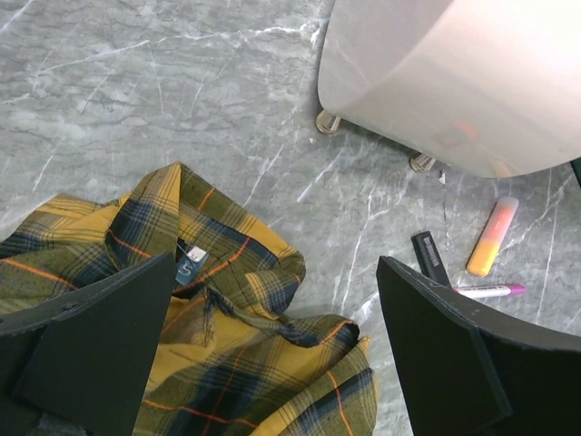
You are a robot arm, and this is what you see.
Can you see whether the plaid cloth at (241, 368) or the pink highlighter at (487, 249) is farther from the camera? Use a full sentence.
Between the plaid cloth at (241, 368) and the pink highlighter at (487, 249), the more distant from the lens is the pink highlighter.
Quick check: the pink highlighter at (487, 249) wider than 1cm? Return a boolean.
true
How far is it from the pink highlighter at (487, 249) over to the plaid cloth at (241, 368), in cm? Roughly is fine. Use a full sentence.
As the crow flies, the pink highlighter at (487, 249) to the plaid cloth at (241, 368) is 32cm.
